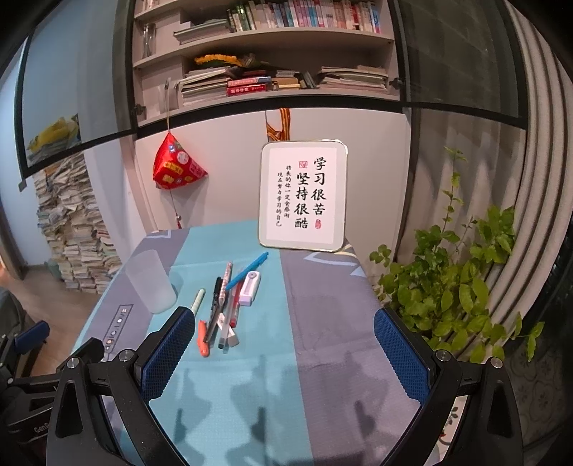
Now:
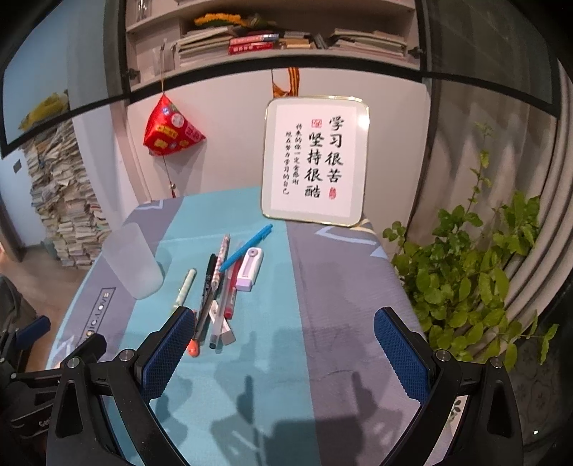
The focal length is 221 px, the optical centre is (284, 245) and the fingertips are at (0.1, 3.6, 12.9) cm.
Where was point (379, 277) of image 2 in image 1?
[358, 292]
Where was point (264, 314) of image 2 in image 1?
[262, 323]
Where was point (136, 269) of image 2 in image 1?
[152, 288]
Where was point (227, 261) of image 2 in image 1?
[231, 282]
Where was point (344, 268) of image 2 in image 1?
[329, 286]
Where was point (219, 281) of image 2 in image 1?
[225, 298]
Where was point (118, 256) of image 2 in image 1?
[137, 277]
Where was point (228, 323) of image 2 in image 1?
[233, 330]
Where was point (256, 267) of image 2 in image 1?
[255, 287]
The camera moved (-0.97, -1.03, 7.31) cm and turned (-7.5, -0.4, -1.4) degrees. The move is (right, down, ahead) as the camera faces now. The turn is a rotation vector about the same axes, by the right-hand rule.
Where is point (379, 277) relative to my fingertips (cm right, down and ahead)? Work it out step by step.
Match in image 1: (358, 292)
Lens distortion: too large to triangulate
Depth ≈ 29.6 cm
Right of the camera ≈ 13.7 cm
Down from the camera ≈ 4.7 cm
Offset = (right, down, depth) - fingertips = (13.7, 4.7, 29.6) - (0.1, 3.6, 12.9) = (13.6, 1.1, 16.7) cm
Is that point where the fingertips would close? no
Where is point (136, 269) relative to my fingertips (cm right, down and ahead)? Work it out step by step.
Match in image 1: (152, 288)
Lens distortion: too large to triangulate
Depth ≈ 25.9 cm
Right of the camera ≈ -20.9 cm
Down from the camera ≈ 3.4 cm
Offset = (right, down, depth) - fingertips = (-20.9, 3.4, 25.9) - (0.1, 3.6, 12.9) = (-21.0, -0.2, 13.0) cm
Is that point where the fingertips would close? no
